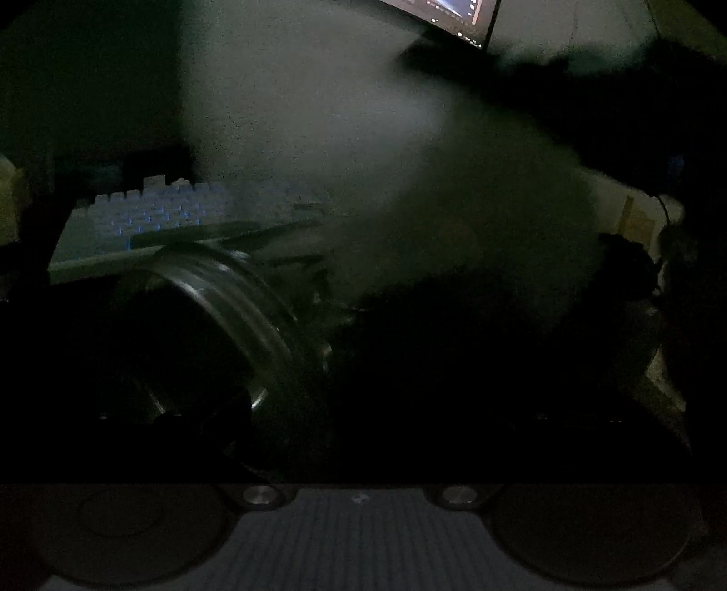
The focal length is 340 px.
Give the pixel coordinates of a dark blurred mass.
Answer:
(590,136)

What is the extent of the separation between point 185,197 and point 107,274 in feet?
0.43

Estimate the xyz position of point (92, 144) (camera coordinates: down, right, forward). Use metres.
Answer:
(-0.247, -0.390, 0.337)

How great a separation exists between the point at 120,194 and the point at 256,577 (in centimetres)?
38.0

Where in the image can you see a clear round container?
[218, 318]

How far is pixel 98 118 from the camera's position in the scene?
321 millimetres

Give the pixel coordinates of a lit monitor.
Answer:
(454, 17)

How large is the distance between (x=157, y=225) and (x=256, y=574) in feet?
0.96

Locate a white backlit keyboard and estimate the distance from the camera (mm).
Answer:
(150,218), 263 mm

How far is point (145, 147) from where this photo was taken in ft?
1.30

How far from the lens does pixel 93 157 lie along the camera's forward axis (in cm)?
35.0

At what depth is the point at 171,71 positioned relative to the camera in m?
0.35

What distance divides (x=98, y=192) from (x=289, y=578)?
44.6cm

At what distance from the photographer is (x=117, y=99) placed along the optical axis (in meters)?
0.32

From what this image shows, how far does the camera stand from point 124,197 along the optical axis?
0.28m

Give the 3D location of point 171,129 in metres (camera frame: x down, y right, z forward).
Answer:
(-0.277, -0.282, 0.403)

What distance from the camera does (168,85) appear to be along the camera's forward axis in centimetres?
35.9

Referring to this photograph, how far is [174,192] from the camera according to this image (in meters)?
0.31
